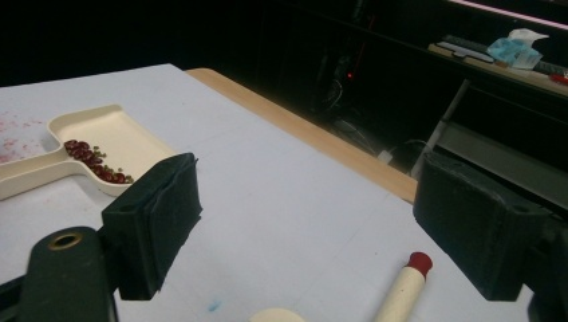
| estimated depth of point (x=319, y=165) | 0.42 m |
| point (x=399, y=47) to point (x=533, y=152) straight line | 0.89 m |
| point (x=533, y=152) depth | 1.32 m |
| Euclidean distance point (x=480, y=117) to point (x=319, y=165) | 1.33 m |
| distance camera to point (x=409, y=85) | 1.67 m |
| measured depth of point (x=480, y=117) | 1.39 m |
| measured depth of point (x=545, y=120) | 1.24 m |
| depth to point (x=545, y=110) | 1.23 m |
